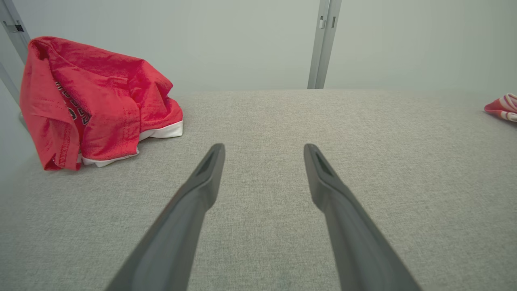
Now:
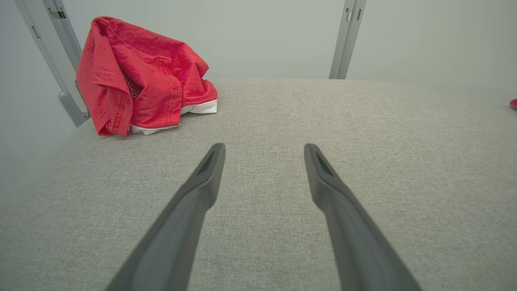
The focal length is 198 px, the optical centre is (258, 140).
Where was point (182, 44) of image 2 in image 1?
[141, 61]
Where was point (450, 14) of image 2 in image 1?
[422, 19]
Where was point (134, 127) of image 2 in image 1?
[85, 160]
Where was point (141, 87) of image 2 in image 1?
[89, 115]
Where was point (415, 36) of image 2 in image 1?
[390, 42]
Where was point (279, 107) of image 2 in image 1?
[251, 126]
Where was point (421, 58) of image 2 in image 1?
[396, 63]
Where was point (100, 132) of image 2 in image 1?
[46, 167]
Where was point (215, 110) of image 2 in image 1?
[180, 132]
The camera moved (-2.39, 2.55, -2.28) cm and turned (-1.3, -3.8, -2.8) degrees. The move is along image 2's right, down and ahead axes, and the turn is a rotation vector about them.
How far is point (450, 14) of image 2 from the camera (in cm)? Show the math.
Match in image 1: (422, 19)
Lens distortion: too large to triangulate
Estimated depth ~ 61.3 cm
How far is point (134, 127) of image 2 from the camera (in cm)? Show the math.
Match in image 1: (85, 160)
Lens distortion: too large to triangulate
Estimated depth ~ 26.6 cm
